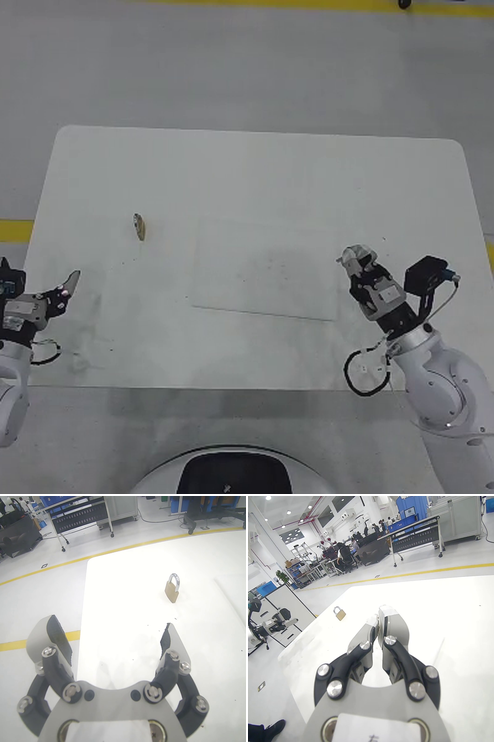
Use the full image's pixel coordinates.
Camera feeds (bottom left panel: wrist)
> How far off is the brass padlock near (172, 591) from whoever took this picture? (Unit: m) Just the number.
0.265
> Is point (97, 643) further away from the camera than point (124, 598)?
no
> checking depth order, point (123, 642) or point (14, 670) nearer the camera?
point (123, 642)
> Guess how far point (32, 581) is from the lens. (Unit: m) Just the number.
1.818
> Which sits closer to the camera, point (101, 670) or point (214, 532), in this frame?
point (101, 670)
> Estimate, in the real 3D scene, the distance from the brass padlock near (172, 591) to point (32, 581). (Unit: m) Just the number.
2.399
